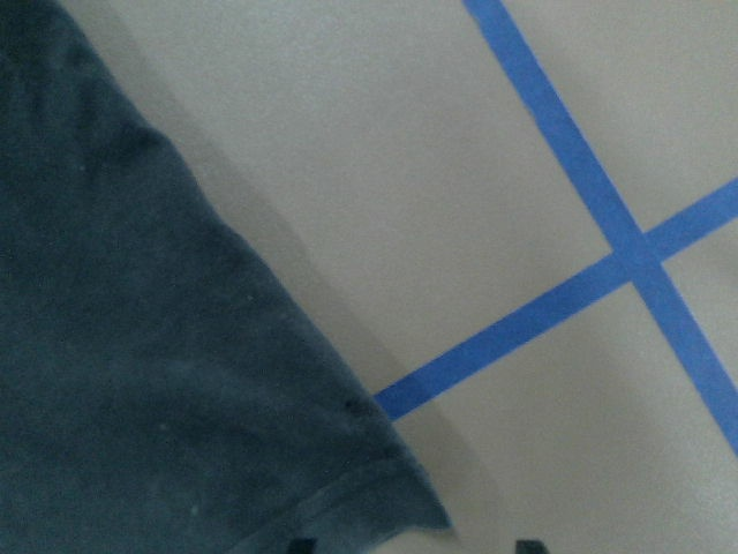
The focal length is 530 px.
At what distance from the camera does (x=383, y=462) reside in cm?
15.5

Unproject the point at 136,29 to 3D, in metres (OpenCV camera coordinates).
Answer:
(-0.073, -0.077, 0.167)

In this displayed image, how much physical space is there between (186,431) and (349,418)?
0.157ft

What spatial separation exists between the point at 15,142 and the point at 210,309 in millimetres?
79

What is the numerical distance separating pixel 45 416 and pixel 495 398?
0.14 metres

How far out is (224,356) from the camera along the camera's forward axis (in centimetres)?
15.7

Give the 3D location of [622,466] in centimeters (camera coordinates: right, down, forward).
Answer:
(7.5, 5.7, 15.8)

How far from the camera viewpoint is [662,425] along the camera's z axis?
0.16m

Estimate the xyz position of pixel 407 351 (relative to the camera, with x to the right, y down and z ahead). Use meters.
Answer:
(0.011, 0.023, 0.161)

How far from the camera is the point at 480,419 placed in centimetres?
16.0

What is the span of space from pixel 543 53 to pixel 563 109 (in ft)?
0.06

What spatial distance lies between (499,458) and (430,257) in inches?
2.51

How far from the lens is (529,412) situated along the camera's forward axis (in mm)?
160

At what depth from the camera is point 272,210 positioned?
0.16 metres

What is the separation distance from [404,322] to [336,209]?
0.04 meters

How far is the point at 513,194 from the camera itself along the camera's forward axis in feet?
0.53

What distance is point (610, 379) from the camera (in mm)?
159

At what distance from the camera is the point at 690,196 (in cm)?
15.8
